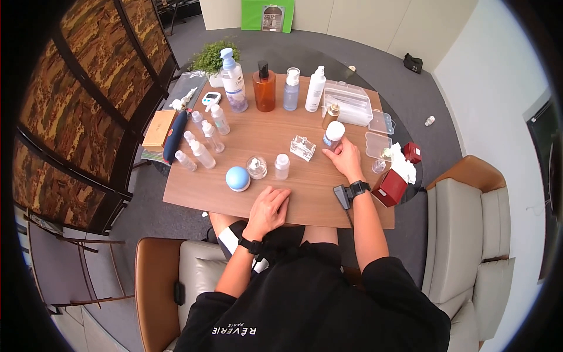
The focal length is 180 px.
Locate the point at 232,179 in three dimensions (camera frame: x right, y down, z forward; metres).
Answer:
(-0.149, 0.010, 0.464)

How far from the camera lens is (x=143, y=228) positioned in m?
0.997

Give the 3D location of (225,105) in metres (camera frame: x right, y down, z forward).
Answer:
(-0.233, -0.259, 0.596)

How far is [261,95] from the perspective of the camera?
551mm

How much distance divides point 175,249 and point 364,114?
917 mm

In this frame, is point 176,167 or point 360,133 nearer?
point 176,167

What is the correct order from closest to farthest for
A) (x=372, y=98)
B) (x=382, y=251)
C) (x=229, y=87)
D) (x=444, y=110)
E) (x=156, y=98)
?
(x=382, y=251) → (x=229, y=87) → (x=372, y=98) → (x=156, y=98) → (x=444, y=110)

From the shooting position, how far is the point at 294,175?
520 mm

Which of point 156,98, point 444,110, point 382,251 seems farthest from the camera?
point 444,110

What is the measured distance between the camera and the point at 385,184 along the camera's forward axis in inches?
18.35

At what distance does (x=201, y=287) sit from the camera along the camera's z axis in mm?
512

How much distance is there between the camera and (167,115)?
0.543 meters

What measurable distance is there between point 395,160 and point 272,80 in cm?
49.7

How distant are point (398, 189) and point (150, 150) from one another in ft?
2.918

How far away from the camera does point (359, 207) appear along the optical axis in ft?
1.465

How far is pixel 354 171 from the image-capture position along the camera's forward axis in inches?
18.39

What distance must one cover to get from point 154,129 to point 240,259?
0.551m

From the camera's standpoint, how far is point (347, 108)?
1.929 feet

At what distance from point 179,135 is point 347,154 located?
0.552 meters

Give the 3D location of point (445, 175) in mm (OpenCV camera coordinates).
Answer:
(1151, -7, 964)

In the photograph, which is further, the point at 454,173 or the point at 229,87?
the point at 454,173

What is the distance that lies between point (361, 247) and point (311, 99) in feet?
1.528

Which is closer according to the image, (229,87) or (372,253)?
(372,253)
